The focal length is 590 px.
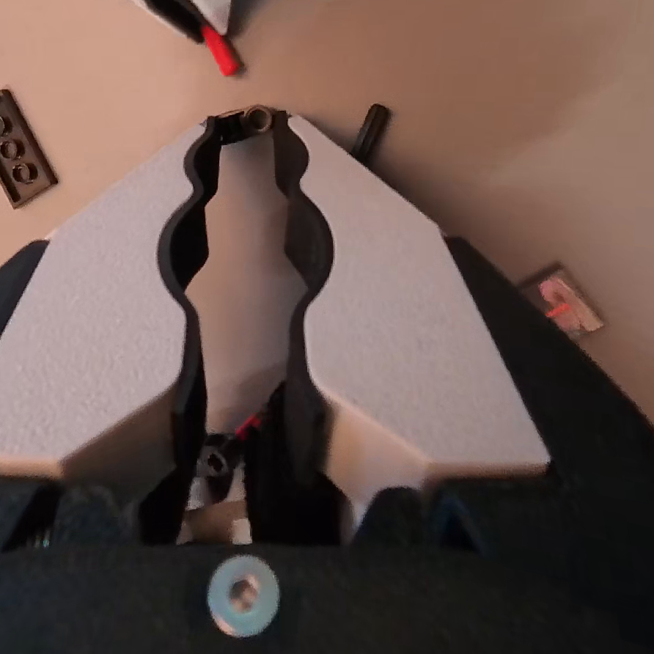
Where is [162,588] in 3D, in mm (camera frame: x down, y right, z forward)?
(21, -14, 55)

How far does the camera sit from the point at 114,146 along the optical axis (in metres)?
0.154

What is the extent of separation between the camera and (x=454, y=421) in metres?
0.074

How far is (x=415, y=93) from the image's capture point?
0.455 feet

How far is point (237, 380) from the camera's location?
0.170 metres

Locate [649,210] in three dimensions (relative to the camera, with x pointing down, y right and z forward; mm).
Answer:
(-28, 71, 141)

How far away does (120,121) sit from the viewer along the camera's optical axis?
0.151m

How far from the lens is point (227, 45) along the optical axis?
0.459 ft

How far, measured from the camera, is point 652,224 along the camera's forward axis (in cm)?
14.2

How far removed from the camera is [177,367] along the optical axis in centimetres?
7.5

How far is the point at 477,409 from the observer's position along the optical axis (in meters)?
0.075
